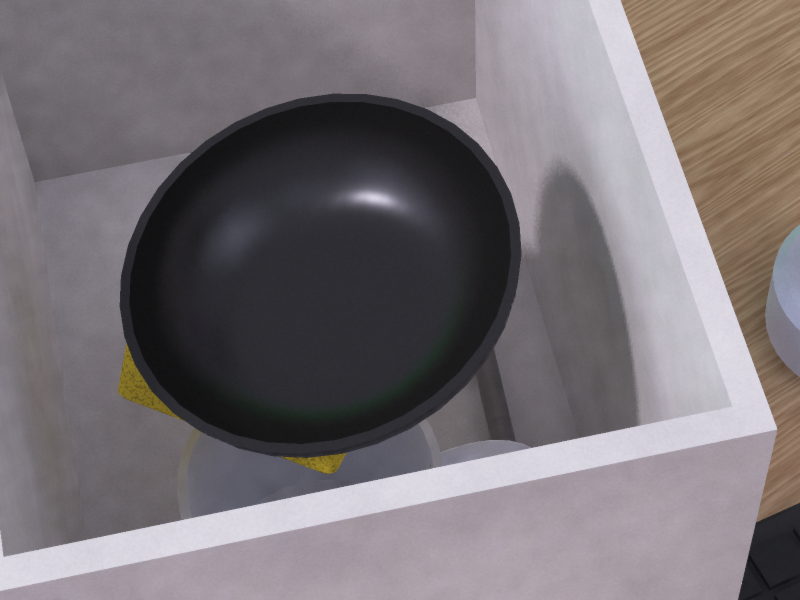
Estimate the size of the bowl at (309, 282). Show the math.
True size: about 11.9 cm
Edge pixels: (149, 385), (495, 165)
Size in pixels = sqrt((495 - 149)^2 + (385 - 165)^2) = 410 px
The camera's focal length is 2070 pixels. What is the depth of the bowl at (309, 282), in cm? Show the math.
Distance = focal length * true size / size in pixels = 2070 * 11.9 / 410 = 60.1 cm
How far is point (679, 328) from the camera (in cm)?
55.8
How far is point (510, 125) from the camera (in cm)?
77.5
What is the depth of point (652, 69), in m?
0.859
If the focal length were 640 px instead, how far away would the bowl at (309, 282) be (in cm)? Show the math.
Distance = focal length * true size / size in pixels = 640 * 11.9 / 410 = 18.6 cm
